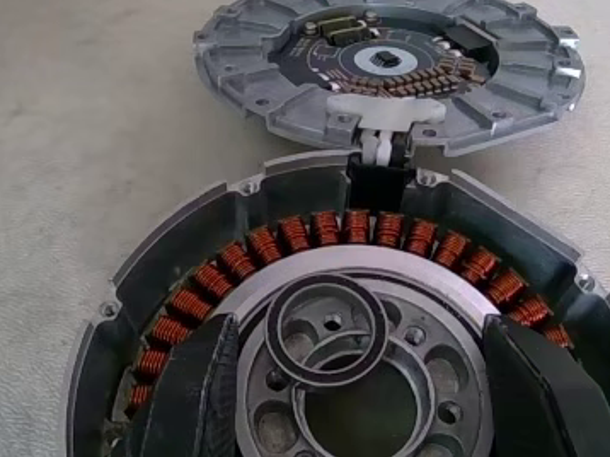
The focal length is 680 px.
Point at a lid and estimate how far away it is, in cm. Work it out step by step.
Location: (384, 63)
Opposite edges: (195, 44), (581, 89)
Apparent size = sqrt((581 - 195)^2 + (89 - 44)^2) = 389 px
Physical size: about 8.5 cm
Depth = focal length * physical size / apparent size = 680 * 8.5 / 389 = 14.9 cm
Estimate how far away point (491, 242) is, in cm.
12.6
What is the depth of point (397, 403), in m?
0.108
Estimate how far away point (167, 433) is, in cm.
7.0
